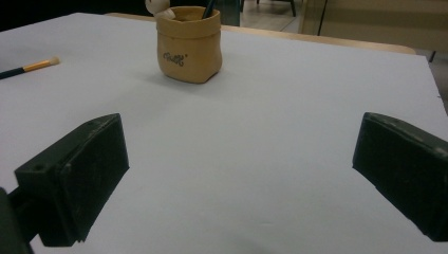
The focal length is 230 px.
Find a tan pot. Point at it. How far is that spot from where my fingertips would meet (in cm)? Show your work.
Where the fingertips would meet: at (241, 144), depth ≈ 11.2 cm
Tan pot: at (188, 34), depth ≈ 25.6 cm
Ahead = object depth - fingertip depth = 25.6 - 11.2 = 14.4 cm
Right of the fingertips ≈ -4.8 cm
Down from the fingertips ≈ -11.2 cm
Straight-line distance = sqrt(ahead^2 + right^2 + down^2) = sqrt(14.4^2 + (-4.8)^2 + (-11.2)^2) = 18.9 cm
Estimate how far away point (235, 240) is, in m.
0.140
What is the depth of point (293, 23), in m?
2.790
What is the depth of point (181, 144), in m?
0.209
